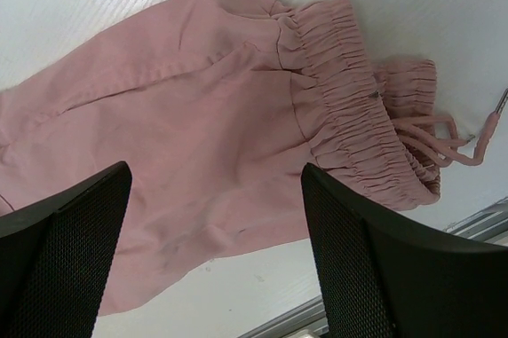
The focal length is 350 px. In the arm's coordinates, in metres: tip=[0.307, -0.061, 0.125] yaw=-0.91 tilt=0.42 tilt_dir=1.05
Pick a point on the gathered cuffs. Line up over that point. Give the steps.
Gathered cuffs: pixel (353, 107)
Where the gripper would land: (243, 90)
Gap right in the picture ~ 0.071 m
Gap up in the picture ~ -0.005 m
Picture right, in the arm's axes = (cos(yaw), sin(yaw)) = (cos(-0.91), sin(-0.91)) = (0.614, -0.790)
Picture up, in the arm's axes = (-sin(yaw), cos(yaw)) = (0.790, 0.614)
Move = gap right * picture right + gap up * picture up = 0.071 * (0.614, -0.790) + (-0.005) * (0.790, 0.614) = (0.040, -0.059) m
Target = tip + move = (0.307, -0.061) + (0.040, -0.059) = (0.347, -0.120) m
Length of the move = sqrt(0.040**2 + (-0.059)**2) = 0.071 m
Already lined up (within 0.02 m)? 0.071 >= 0.02, so no
